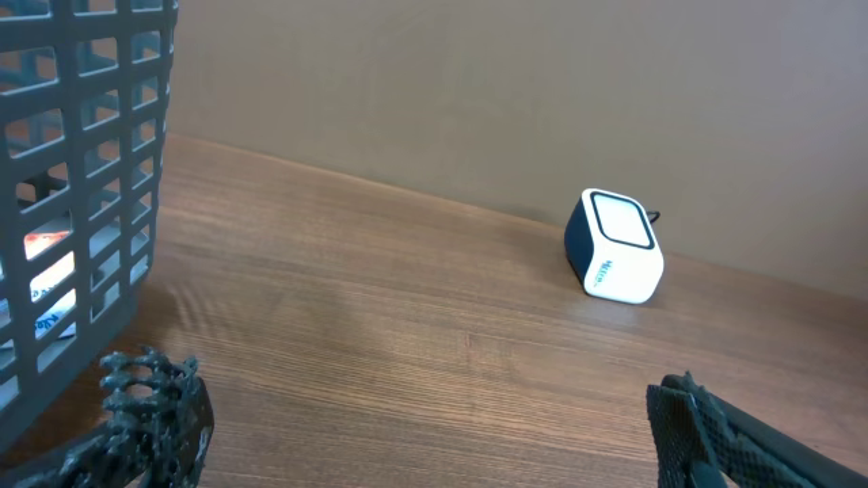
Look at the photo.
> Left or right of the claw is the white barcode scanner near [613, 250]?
right
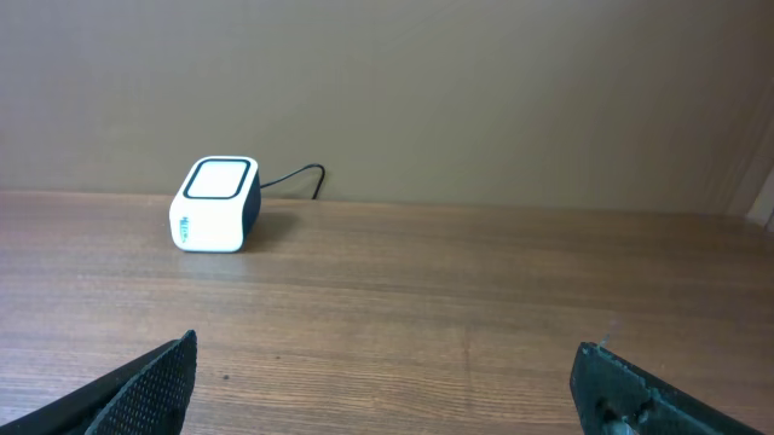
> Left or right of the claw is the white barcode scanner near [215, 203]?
left
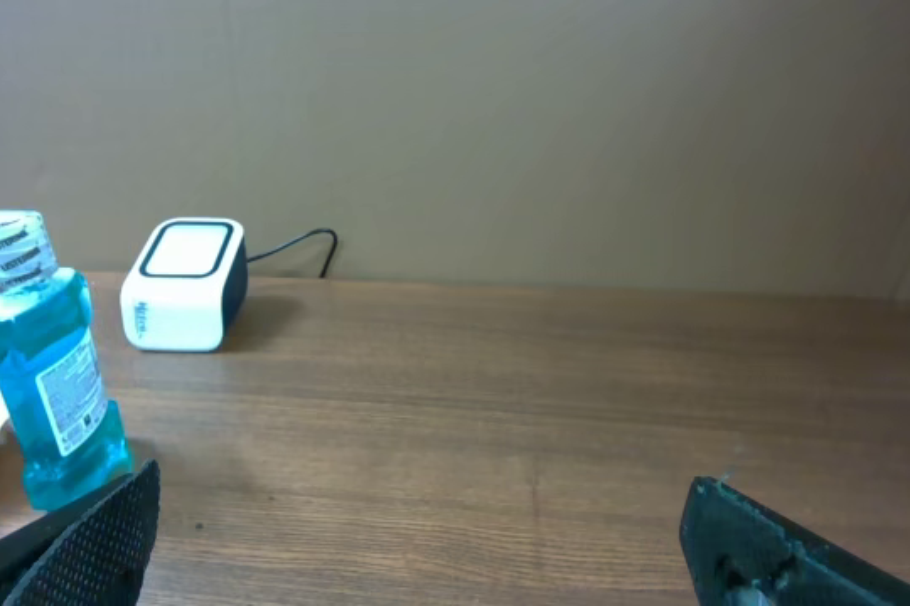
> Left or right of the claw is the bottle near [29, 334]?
left
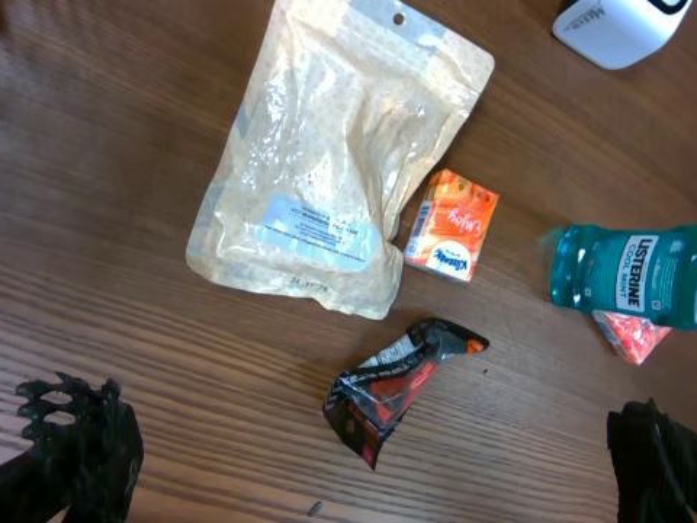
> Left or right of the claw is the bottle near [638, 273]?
right
